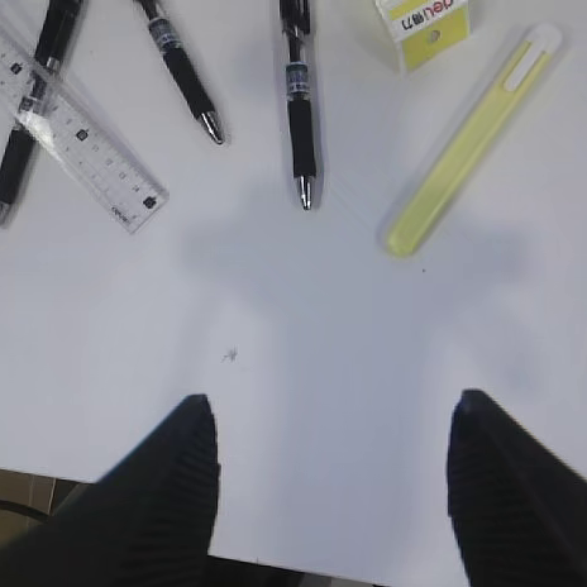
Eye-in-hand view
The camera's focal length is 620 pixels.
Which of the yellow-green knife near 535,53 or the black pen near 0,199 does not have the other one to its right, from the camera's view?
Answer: the yellow-green knife
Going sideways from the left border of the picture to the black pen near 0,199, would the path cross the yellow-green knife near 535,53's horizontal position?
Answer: no
